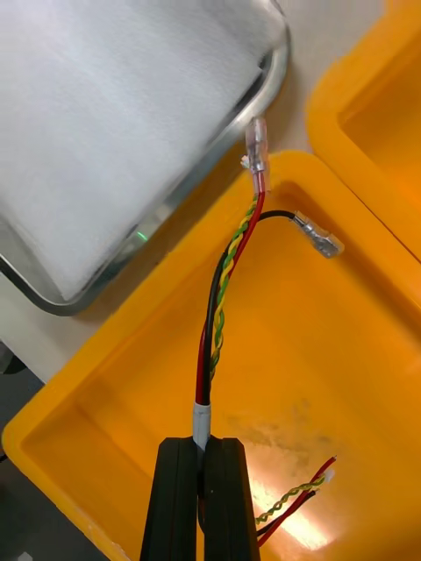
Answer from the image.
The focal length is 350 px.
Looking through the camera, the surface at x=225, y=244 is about 191 mm away.
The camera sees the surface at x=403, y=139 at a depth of 210 mm.
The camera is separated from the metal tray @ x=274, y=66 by 190 mm.
